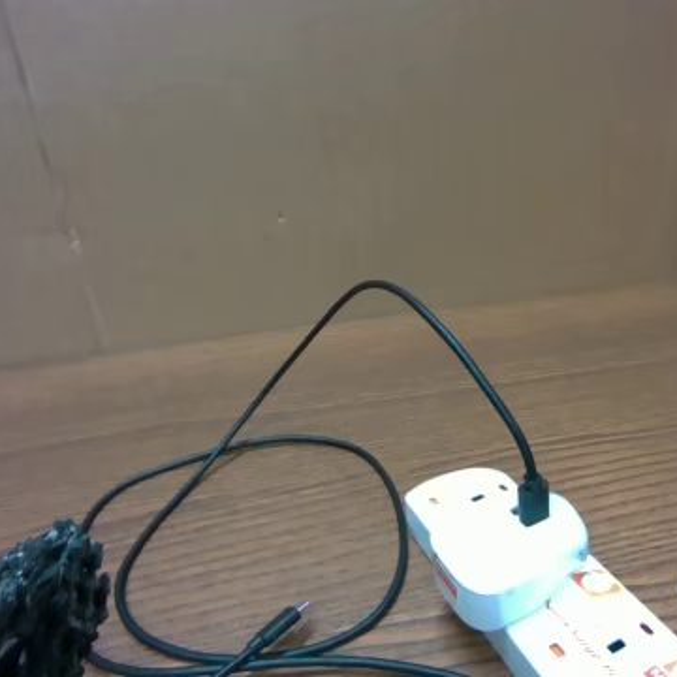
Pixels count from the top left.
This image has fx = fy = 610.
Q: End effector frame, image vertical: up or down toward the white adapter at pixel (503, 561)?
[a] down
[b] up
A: a
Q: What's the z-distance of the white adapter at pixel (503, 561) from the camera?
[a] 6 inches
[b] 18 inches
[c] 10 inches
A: c
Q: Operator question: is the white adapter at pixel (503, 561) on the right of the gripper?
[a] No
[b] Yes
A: b
